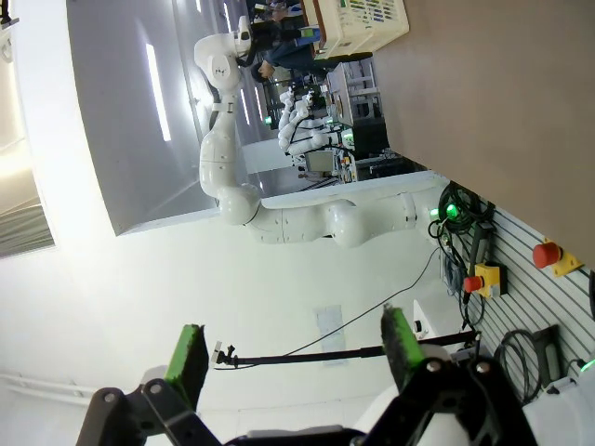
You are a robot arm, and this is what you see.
depth to the spot at pixel (229, 96): 0.95m
farther one between the spot at pixel (124, 269) and the spot at pixel (466, 194): the spot at pixel (124, 269)
the spot at pixel (271, 346)–the spot at pixel (119, 112) distance: 2.22m
the spot at pixel (117, 355) z-depth: 2.46m
the spot at pixel (293, 315) range from camera: 2.25m
